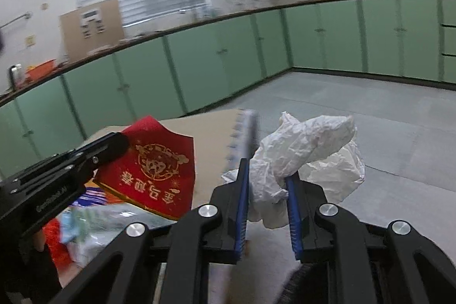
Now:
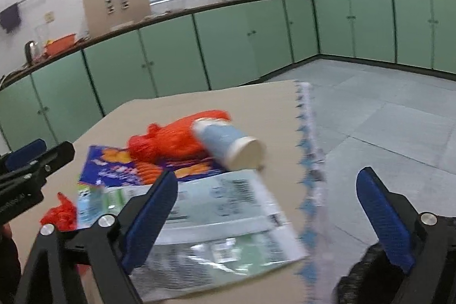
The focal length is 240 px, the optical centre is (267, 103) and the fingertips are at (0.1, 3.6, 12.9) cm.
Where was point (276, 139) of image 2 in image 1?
[212, 166]
